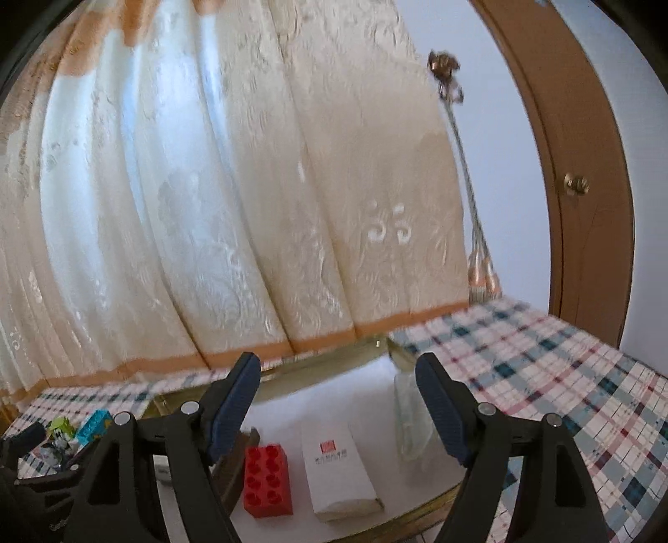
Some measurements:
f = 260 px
Q1. Compare the depth of the spot at x=221, y=420 and the spot at x=373, y=362. Which is farther?
Options: the spot at x=221, y=420 | the spot at x=373, y=362
A1. the spot at x=373, y=362

Q2. Range to the spot at x=324, y=291?
Options: 0.757m | 1.638m | 0.350m
A2. 0.350m

Q3. Could you estimate how far the spot at x=229, y=477 is from the camera?
Options: 0.150m | 0.045m | 0.025m | 0.082m
A3. 0.150m

Q4. What is the depth value of the spot at x=319, y=261?
Options: 0.336m | 0.168m
A4. 0.336m

Q5. How far from the camera would you say the spot at x=265, y=235 is?
Options: 0.152m | 0.071m | 0.325m | 0.034m
A5. 0.325m

